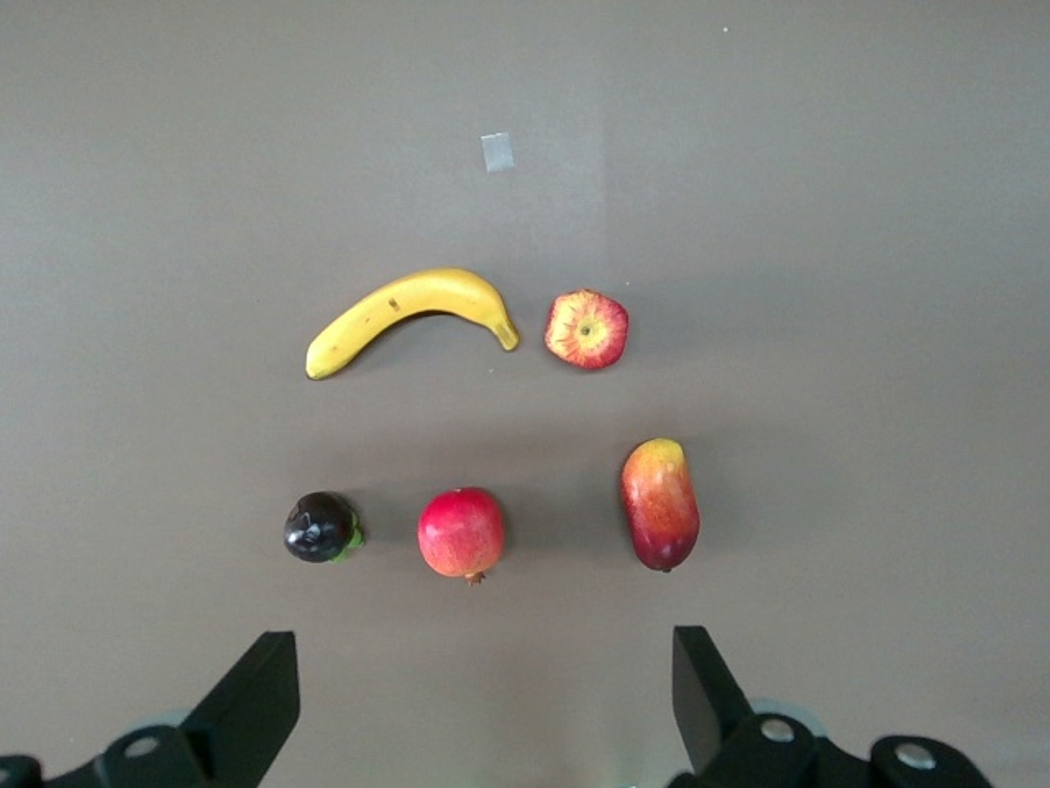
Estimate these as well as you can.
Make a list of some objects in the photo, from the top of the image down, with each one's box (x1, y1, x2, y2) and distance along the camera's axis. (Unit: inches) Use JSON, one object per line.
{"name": "yellow banana", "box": [305, 268, 518, 379], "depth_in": 21.2}
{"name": "red apple", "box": [545, 289, 628, 369], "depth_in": 20.3}
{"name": "red apple", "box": [622, 438, 701, 571], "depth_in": 21.7}
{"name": "red apple", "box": [417, 488, 504, 584], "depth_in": 21.7}

